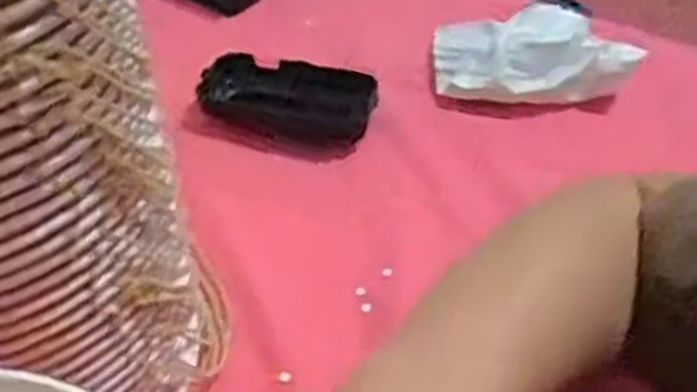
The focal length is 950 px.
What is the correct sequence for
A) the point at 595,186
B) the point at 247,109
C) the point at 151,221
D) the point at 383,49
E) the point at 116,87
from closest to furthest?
the point at 116,87 → the point at 151,221 → the point at 595,186 → the point at 247,109 → the point at 383,49

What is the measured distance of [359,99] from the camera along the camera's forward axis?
23.39 inches

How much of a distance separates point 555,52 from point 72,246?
380mm

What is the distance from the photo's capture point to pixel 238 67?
610 mm

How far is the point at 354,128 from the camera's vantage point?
1.961ft

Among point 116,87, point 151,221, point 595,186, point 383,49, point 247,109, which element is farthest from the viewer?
point 383,49

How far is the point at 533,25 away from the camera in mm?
638

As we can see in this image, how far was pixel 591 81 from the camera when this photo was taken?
61.3 centimetres

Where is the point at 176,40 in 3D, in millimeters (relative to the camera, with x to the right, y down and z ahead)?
(-134, -120, 734)

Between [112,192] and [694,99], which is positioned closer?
[112,192]

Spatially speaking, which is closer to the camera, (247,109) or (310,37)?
(247,109)

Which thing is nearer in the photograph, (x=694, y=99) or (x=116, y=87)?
(x=116, y=87)

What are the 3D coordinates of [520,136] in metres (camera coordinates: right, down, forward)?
(0.113, -0.039, 0.628)

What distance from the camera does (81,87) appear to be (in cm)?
29.9

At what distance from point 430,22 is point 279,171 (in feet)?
0.585

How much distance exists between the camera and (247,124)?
1.957 ft

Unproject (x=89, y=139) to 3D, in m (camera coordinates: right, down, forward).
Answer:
(-0.086, -0.019, 0.313)

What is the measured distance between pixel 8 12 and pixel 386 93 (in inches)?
13.82

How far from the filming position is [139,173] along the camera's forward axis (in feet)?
1.146

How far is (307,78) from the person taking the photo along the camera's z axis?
2.001ft

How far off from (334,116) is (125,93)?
0.922 ft

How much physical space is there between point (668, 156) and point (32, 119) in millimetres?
467

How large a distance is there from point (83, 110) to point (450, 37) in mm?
385
